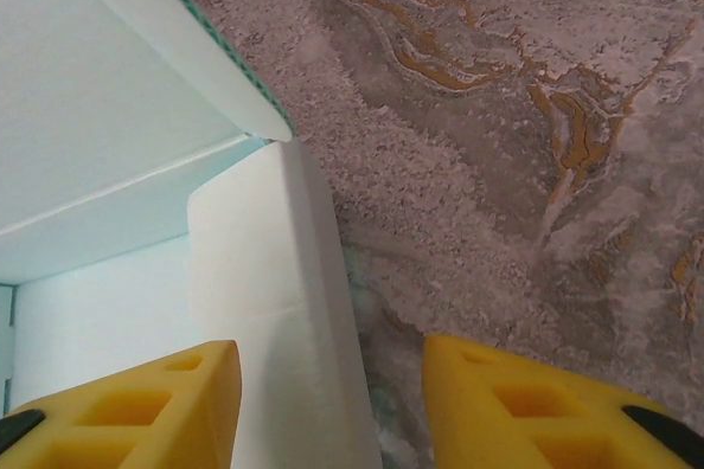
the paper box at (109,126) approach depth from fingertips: 2.6 cm.
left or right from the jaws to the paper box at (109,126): Left.
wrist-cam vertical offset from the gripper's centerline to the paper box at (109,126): 4.1 cm up.
